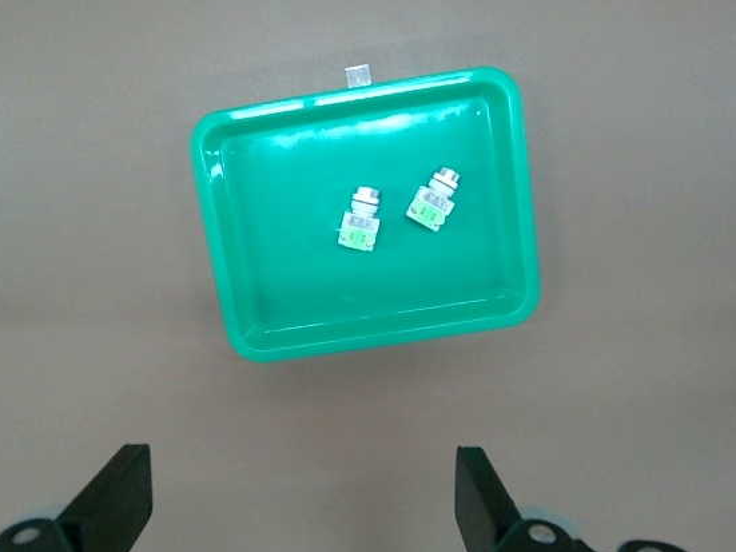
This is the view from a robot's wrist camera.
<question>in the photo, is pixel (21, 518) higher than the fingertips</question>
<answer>No.</answer>
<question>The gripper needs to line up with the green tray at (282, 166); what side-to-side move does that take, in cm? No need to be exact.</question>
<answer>Left: 5 cm.</answer>
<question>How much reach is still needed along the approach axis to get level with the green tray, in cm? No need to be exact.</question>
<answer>About 39 cm.</answer>
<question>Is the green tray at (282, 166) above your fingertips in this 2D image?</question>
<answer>Yes.</answer>
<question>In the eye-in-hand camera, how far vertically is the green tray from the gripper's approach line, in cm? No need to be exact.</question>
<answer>Up: 13 cm.</answer>
